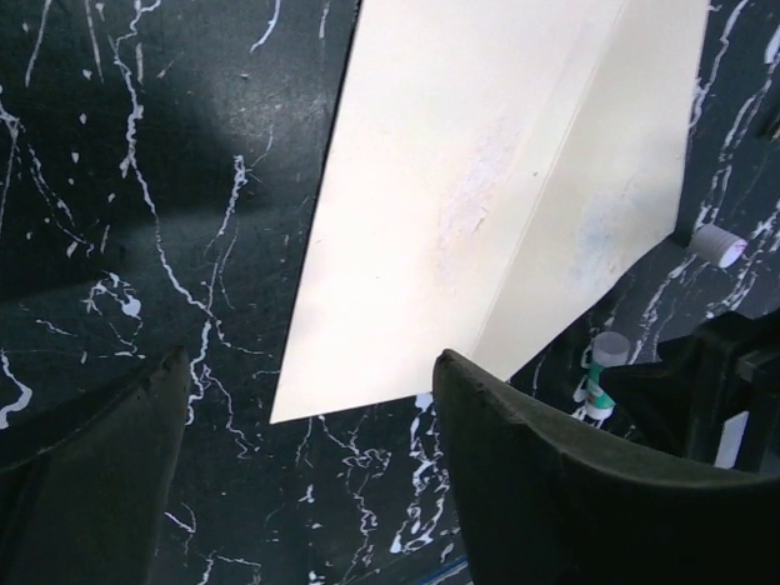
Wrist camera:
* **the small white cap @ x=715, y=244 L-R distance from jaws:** Right 240mm.
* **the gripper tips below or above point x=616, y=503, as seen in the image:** Above.
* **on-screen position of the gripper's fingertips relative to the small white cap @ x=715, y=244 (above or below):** Below.
